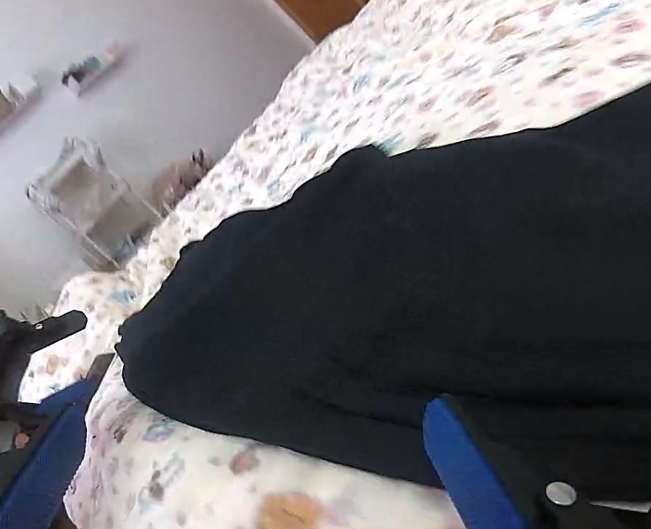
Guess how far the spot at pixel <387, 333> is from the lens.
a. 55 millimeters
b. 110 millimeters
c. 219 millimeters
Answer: c.
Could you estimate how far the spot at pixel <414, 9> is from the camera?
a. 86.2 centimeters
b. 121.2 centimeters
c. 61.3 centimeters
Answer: a.
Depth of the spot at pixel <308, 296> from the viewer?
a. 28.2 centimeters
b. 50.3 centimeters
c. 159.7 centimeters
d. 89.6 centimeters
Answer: a.
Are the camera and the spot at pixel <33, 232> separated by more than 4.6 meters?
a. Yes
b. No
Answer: b.
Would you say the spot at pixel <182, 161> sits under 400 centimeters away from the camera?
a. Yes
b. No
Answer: a.
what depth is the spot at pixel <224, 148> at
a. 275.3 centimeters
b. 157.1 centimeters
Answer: a.
